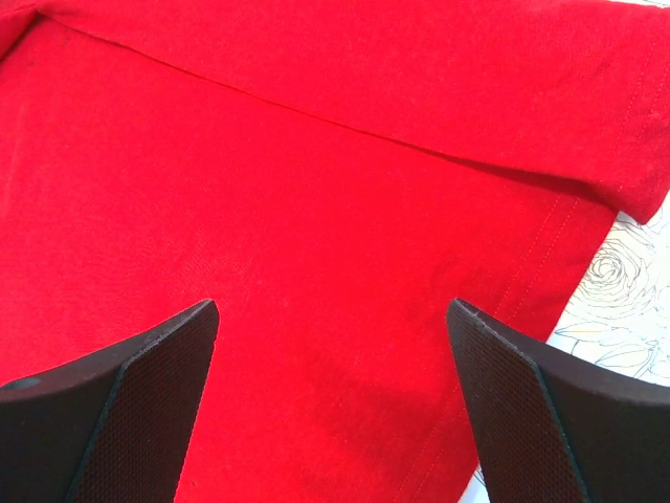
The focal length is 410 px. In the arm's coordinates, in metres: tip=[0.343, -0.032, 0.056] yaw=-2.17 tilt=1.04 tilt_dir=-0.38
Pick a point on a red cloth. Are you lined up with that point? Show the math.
Red cloth: at (329, 168)
Where the gripper would land if lowered vertically: (365, 309)
Gap right in the image ≈ -0.017 m
Gap up in the image ≈ 0.069 m
Image right, in the arm's axes = (cos(yaw), sin(yaw)) = (cos(-2.17), sin(-2.17)) = (-0.564, -0.826)
Image up, in the arm's axes = (-sin(yaw), cos(yaw)) = (0.826, -0.564)
Move = gap right * image right + gap up * image up = -0.017 * (-0.564, -0.826) + 0.069 * (0.826, -0.564) = (0.067, -0.025) m
New position = tip + move = (0.343, -0.032) + (0.067, -0.025) = (0.410, -0.057) m
Length of the move = sqrt(0.067^2 + (-0.025)^2) = 0.072 m
Lined up (within 0.02 m)? 0.072 >= 0.02, so no
